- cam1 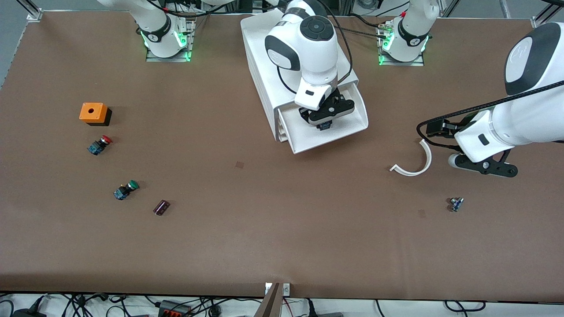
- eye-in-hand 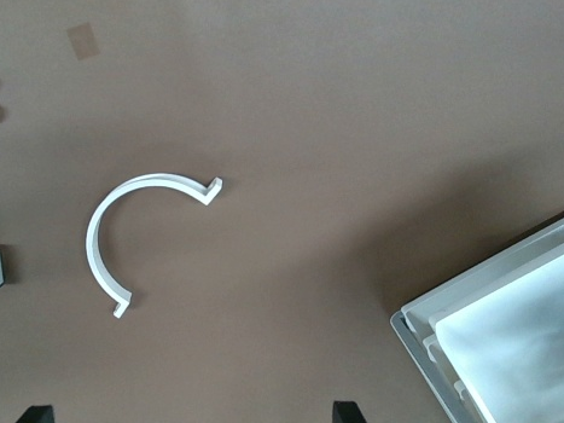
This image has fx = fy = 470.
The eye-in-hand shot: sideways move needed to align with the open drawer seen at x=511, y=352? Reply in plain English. Seen from the wrist camera, the open drawer seen at x=511, y=352 is offset from the fingertips by 276 mm right.
